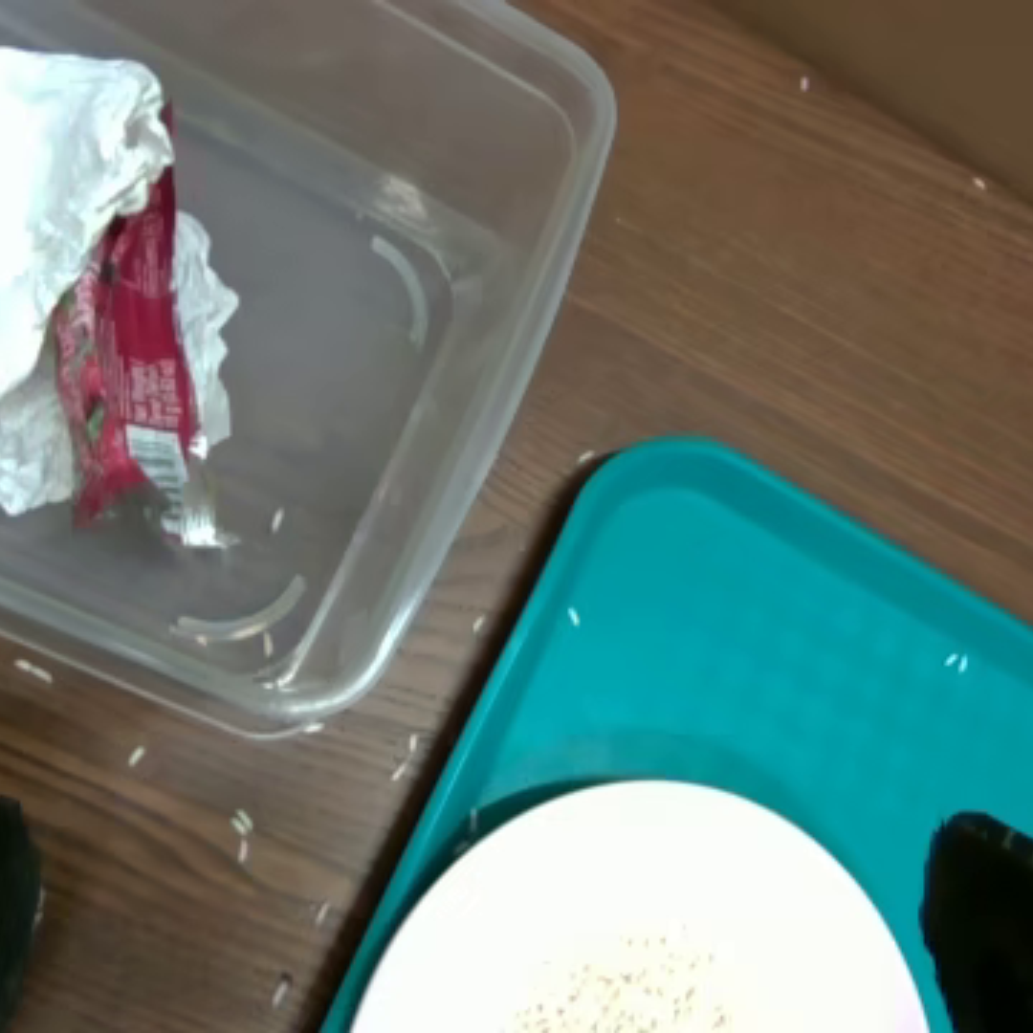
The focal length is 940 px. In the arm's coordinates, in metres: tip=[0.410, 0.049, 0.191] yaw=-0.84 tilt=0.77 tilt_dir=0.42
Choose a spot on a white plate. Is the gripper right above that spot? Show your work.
White plate: at (644, 876)
Spot straight below the gripper: (288, 797)
Offset right in the image ≈ 0.109 m
Offset up in the image ≈ -0.022 m
Image right, in the arm's axes = (cos(yaw), sin(yaw)) = (cos(-0.84), sin(-0.84)) = (0.667, -0.745)
Image up, in the arm's axes = (-sin(yaw), cos(yaw)) = (0.745, 0.667)
Move = offset right × image right + offset up × image up = 0.109 × (0.667, -0.745) + (-0.022) × (0.745, 0.667) = (0.056, -0.096) m
New position = tip + move = (0.410, 0.049) + (0.056, -0.096) = (0.466, -0.047) m
Length of the move = √(0.056² + (-0.096)²) = 0.111 m
Lined up (within 0.02 m)? 0.111 ≥ 0.02, so no
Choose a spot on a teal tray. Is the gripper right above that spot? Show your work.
Teal tray: at (747, 672)
Spot straight below the gripper: (288, 797)
Offset right in the image ≈ 0.155 m
Offset up in the image ≈ 0.044 m
Image right, in the arm's axes = (cos(yaw), sin(yaw)) = (cos(-0.84), sin(-0.84)) = (0.667, -0.745)
Image up, in the arm's axes = (-sin(yaw), cos(yaw)) = (0.745, 0.667)
Move = offset right × image right + offset up × image up = 0.155 × (0.667, -0.745) + 0.044 × (0.745, 0.667) = (0.136, -0.086) m
New position = tip + move = (0.410, 0.049) + (0.136, -0.086) = (0.546, -0.037) m
Length of the move = √(0.136² + (-0.086)²) = 0.161 m
Lined up (within 0.02 m)? 0.161 ≥ 0.02, so no
